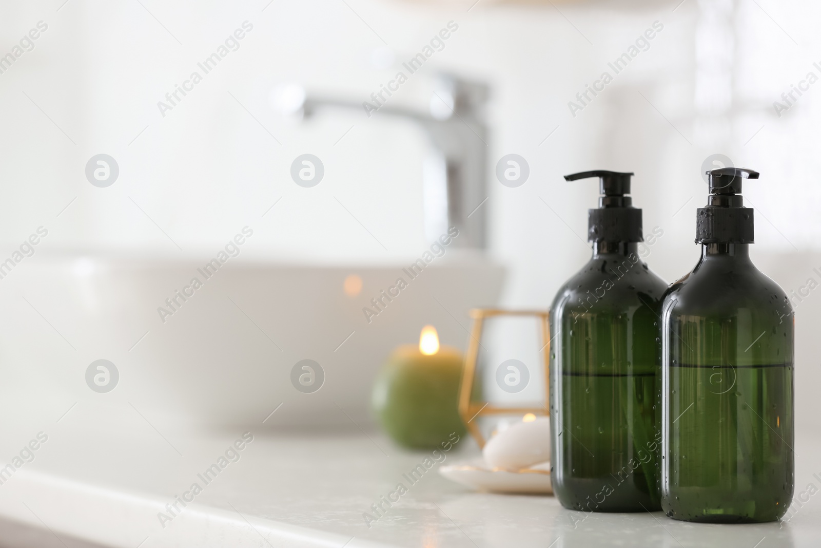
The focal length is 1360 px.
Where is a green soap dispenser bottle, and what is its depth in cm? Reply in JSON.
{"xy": [727, 375], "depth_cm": 74.2}
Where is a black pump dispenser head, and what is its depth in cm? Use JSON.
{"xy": [726, 209], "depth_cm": 75.1}
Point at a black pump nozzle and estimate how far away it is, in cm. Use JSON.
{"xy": [611, 209], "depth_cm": 80.3}
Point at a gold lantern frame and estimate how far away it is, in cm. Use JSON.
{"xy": [470, 371], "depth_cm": 102.1}
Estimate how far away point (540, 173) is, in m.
1.269
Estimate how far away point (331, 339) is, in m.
1.153
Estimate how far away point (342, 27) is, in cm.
160.0
